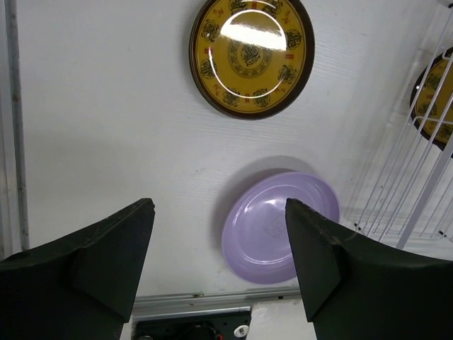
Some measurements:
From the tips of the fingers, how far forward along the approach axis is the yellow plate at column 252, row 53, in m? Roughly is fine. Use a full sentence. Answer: Along the gripper's pointing direction, the yellow plate at column 252, row 53 lies ahead of the fingertips by 0.24 m.
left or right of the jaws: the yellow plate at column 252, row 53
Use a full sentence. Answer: With the gripper as reference, the yellow plate at column 252, row 53 sits to the right.
